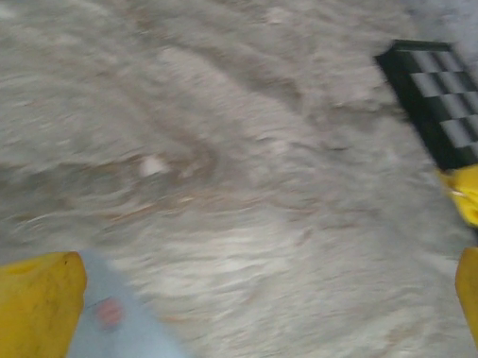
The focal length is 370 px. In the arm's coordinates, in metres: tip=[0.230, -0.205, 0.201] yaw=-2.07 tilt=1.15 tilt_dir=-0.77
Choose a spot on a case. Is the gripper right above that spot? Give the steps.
Case: at (122, 332)
Where the gripper would land: (145, 328)
Gap right in the image ≈ -0.010 m
Gap up in the image ≈ -0.002 m
Image right, in the arm's axes = (cos(yaw), sin(yaw)) = (cos(-2.07), sin(-2.07)) = (-0.479, -0.878)
Image up, in the arm's axes = (-sin(yaw), cos(yaw)) = (0.878, -0.479)
Move = gap right × image right + gap up × image up = -0.010 × (-0.479, -0.878) + (-0.002) × (0.878, -0.479) = (0.003, 0.010) m
Goal = tip + move = (0.230, -0.205) + (0.003, 0.010) = (0.233, -0.195) m
Length of the move = √(0.003² + 0.010²) = 0.010 m
Lined up (within 0.02 m)? 0.010 < 0.02, so yes
